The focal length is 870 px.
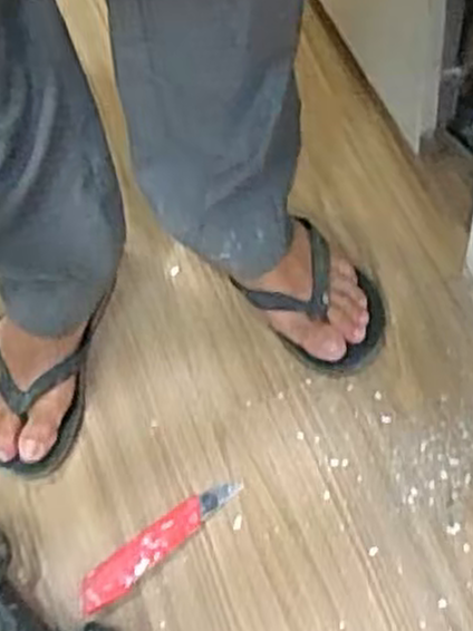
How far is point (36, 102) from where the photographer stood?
28.83 inches

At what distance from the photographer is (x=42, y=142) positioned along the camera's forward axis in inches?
29.36

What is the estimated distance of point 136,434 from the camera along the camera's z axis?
0.820m

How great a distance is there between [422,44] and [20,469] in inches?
19.97

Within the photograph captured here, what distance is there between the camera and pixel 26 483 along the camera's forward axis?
2.671 ft

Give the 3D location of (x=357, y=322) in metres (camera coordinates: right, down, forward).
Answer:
(0.113, 0.009, 0.817)

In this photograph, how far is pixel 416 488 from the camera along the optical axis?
754 mm

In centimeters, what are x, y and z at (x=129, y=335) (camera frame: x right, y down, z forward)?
(-10.4, 2.3, 87.9)

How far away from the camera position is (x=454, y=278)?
0.861m

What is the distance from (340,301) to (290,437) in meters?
0.136

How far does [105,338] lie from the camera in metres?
0.876

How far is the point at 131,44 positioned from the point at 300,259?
0.240 meters

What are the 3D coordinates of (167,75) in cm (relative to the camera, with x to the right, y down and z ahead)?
(-5.0, -17.6, 70.8)

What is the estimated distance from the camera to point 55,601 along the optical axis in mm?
746

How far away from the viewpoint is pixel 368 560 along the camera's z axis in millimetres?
725
